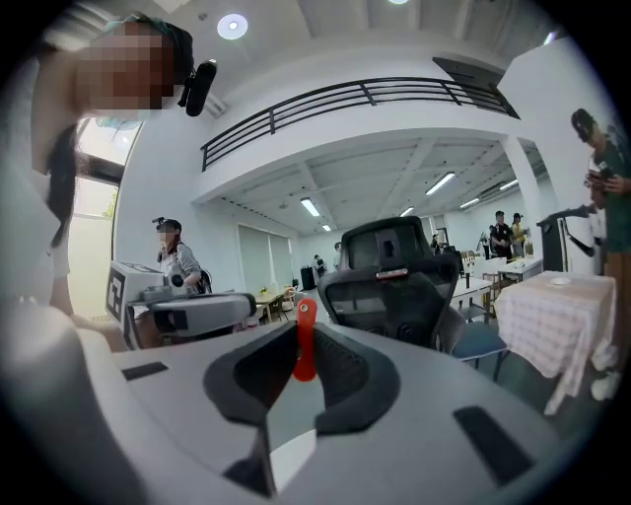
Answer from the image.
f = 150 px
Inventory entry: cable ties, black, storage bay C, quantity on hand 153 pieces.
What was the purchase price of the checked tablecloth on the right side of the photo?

The price of the tablecloth cannot be determined from the photo.

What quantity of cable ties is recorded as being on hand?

The recorded quantity on hand is 153 pieces.

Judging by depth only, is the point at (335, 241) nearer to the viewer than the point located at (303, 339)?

no

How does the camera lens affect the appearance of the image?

The image shows strong fisheye distortion, with straight lines appearing curved and the corners darkened.

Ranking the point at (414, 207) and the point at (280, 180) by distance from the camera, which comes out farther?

the point at (414, 207)

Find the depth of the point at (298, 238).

17.1 ft

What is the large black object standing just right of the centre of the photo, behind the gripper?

It is an office chair with a mesh back.

